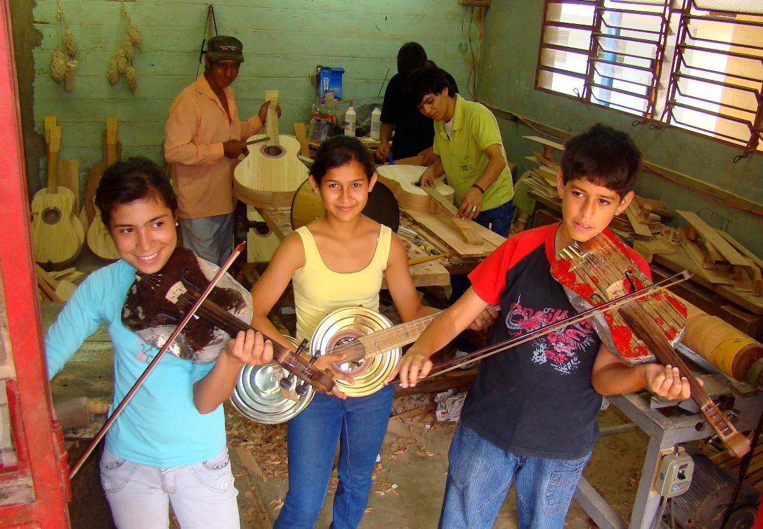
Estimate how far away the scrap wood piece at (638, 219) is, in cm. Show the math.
Endpoints: (633, 199), (651, 236)
True span: about 34.0 cm
Apparent span = sqrt((651 - 633)^2 + (236 - 199)^2) = 41 px
Focal length: about 640 px
Depth = focal length * true span / apparent span = 640 * 34.0 / 41 = 530.7 cm
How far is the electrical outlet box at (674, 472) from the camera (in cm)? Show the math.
Endpoints: (677, 447), (677, 496)
True span: about 21.4 cm
Apparent span = 496 - 447 = 49 px
Depth = focal length * true span / apparent span = 640 * 21.4 / 49 = 279.5 cm
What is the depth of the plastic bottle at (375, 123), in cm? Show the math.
Endpoints: (377, 106), (374, 140)
True span: about 38.6 cm
Apparent span = sqrt((377 - 374)^2 + (140 - 106)^2) = 34 px
Depth = focal length * true span / apparent span = 640 * 38.6 / 34 = 726.6 cm
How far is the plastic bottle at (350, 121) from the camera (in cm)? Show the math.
Endpoints: (351, 105), (349, 136)
True span: about 36.1 cm
Apparent span = sqrt((351 - 349)^2 + (136 - 105)^2) = 31 px
Depth = focal length * true span / apparent span = 640 * 36.1 / 31 = 745.3 cm
